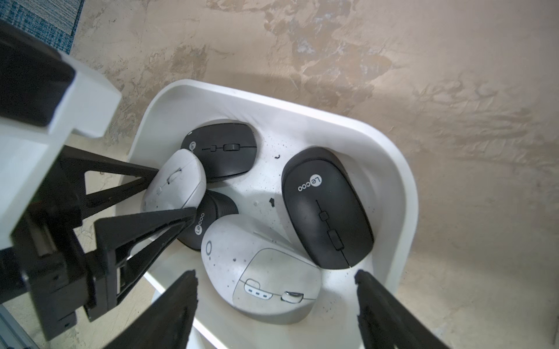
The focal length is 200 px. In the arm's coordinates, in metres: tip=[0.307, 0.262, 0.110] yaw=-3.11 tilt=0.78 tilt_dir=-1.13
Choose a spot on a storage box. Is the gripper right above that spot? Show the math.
Storage box: pixel (405, 196)
Spot straight below the gripper: (309, 260)
Offset right in the picture ≈ 0.063 m
Offset up in the picture ≈ 0.041 m
Picture right, in the arm's axes = (cos(yaw), sin(yaw)) = (cos(-3.11), sin(-3.11)) = (-1.000, -0.032)
Picture up, in the arm's axes = (-sin(yaw), cos(yaw)) = (0.032, -1.000)
Move = offset right · picture right + offset up · picture up = 0.063 · (-1.000, -0.032) + 0.041 · (0.032, -1.000) = (-0.062, -0.043) m
Goal = tip + move = (0.307, 0.262) + (-0.062, -0.043) = (0.245, 0.219) m
Distance to move = √((-0.062)² + (-0.043)²) = 0.075 m
Lined up (within 0.02 m)? 0.075 ≥ 0.02, so no
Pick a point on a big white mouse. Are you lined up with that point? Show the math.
Big white mouse: pixel (241, 250)
Spot straight below the gripper: (309, 260)
Offset right in the picture ≈ -0.047 m
Offset up in the picture ≈ 0.008 m
Picture right, in the arm's axes = (cos(yaw), sin(yaw)) = (cos(-3.11), sin(-3.11)) = (-1.000, -0.032)
Picture up, in the arm's axes = (-sin(yaw), cos(yaw)) = (0.032, -1.000)
Move = offset right · picture right + offset up · picture up = -0.047 · (-1.000, -0.032) + 0.008 · (0.032, -1.000) = (0.047, -0.006) m
Goal = tip + move = (0.307, 0.262) + (0.047, -0.006) = (0.354, 0.256) m
Distance to move = √(0.047² + (-0.006)²) = 0.047 m
Lined up (within 0.02 m)? 0.047 ≥ 0.02, so no
